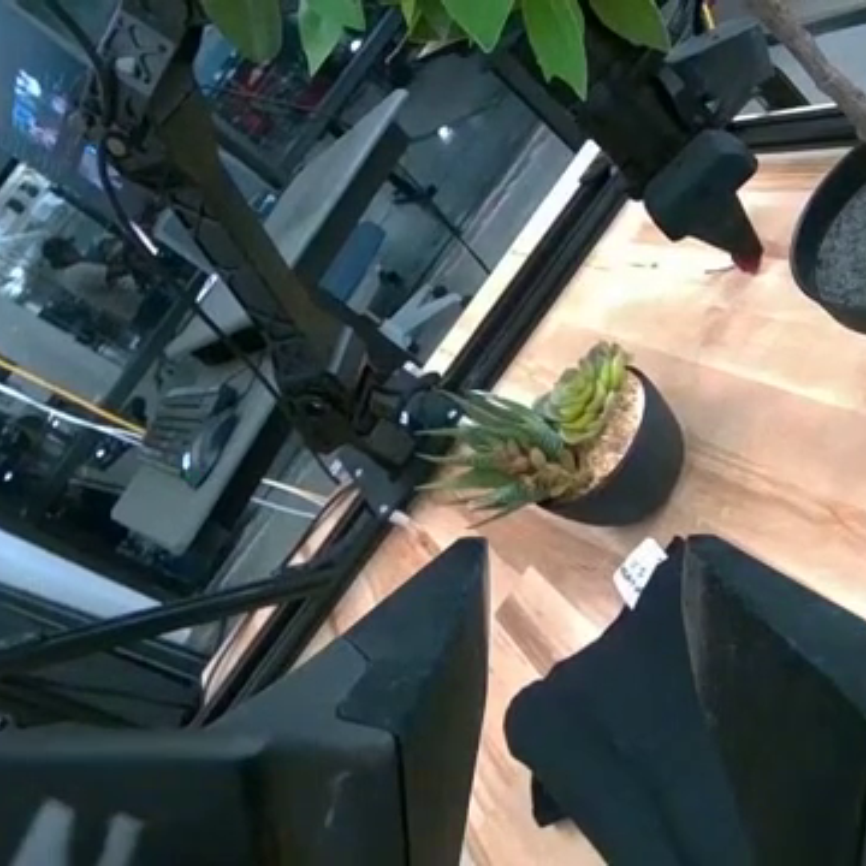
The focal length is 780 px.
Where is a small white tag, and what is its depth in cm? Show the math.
Location: (643, 561)
Opposite edges: (621, 593), (656, 541)
Span in pixels = √((656 - 621)² + (593 - 541)²) = 63 px
Real span ≈ 3.7 cm
Depth = focal length · real span / span in pixels = 780 · 3.7 / 63 = 45.8 cm
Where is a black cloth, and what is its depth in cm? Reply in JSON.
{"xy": [607, 732], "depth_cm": 38.6}
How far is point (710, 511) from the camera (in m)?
0.445
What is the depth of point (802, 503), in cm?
40.0
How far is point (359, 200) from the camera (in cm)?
121.3
